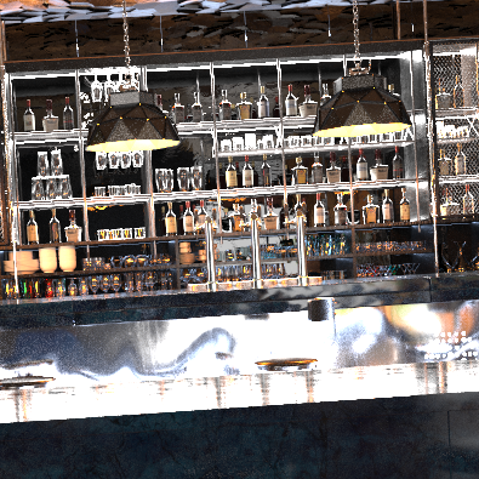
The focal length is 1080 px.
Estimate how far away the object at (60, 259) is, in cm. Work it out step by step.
Edges: (39, 258), (76, 258)
Actual span: about 31.6 cm
Span in the image = 76 - 39 = 37 px
Depth = focal length * actual span / span in the image = 1080 * 31.6 / 37 = 922.4 cm
